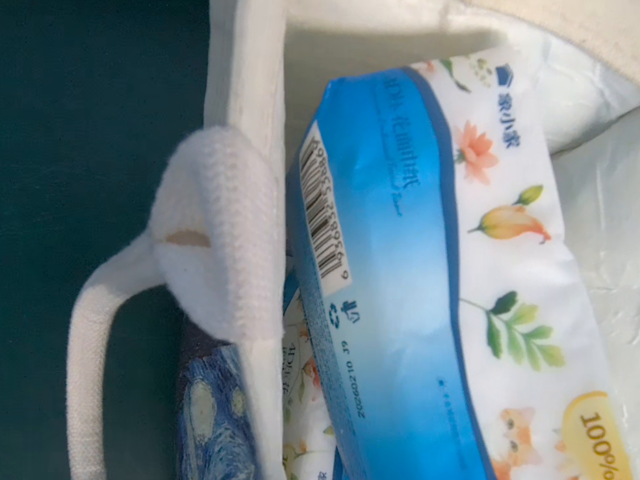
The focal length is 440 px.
(1) Is the gap between the camera and pixel (388,136) smaller than 0.25 metres? True or false?
Solution: True.
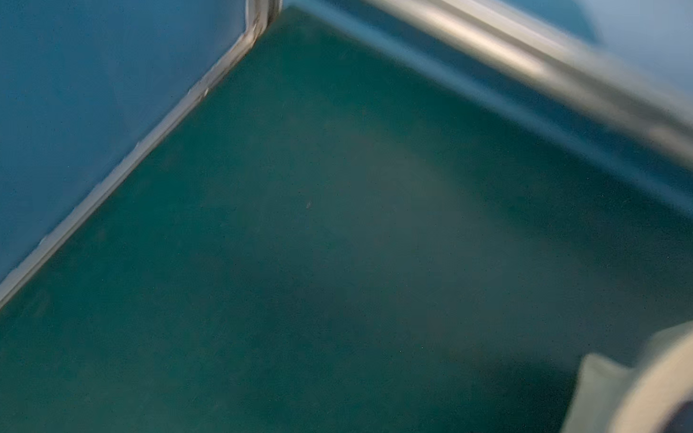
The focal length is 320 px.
(2) Is the gap between the camera and pixel (494,173) smaller than 0.2 metres? True or false?
Solution: False.
